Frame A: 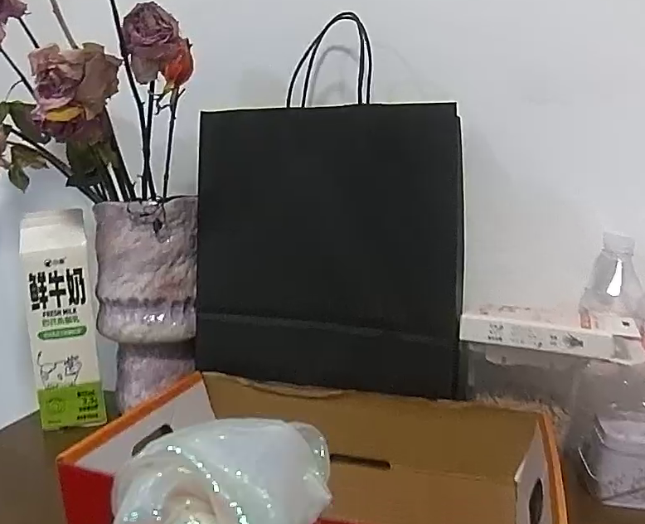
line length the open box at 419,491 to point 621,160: 387 millimeters.
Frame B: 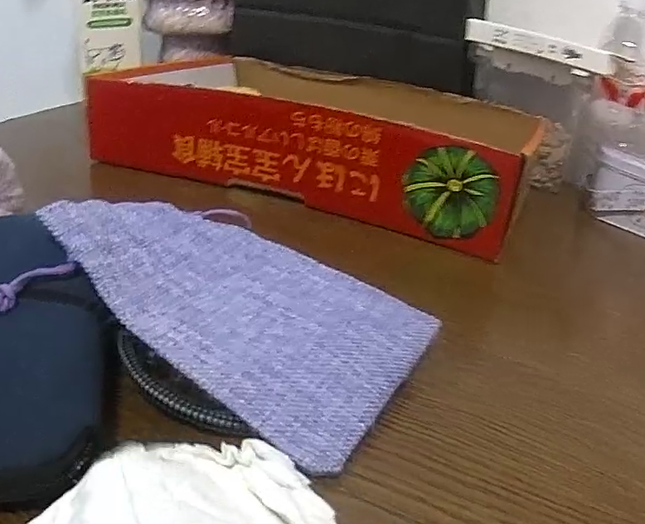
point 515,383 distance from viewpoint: 257 millimeters.
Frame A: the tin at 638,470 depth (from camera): 465 millimeters.
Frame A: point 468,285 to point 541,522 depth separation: 272 millimeters.
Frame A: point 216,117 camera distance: 586 millimeters.
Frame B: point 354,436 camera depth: 195 millimeters.
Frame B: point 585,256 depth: 427 millimeters.
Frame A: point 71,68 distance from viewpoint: 496 millimeters.
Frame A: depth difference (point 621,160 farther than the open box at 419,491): 79 millimeters.
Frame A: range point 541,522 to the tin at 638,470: 166 millimeters.
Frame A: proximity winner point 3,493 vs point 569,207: Point 3,493.
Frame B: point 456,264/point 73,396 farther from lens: Point 456,264.
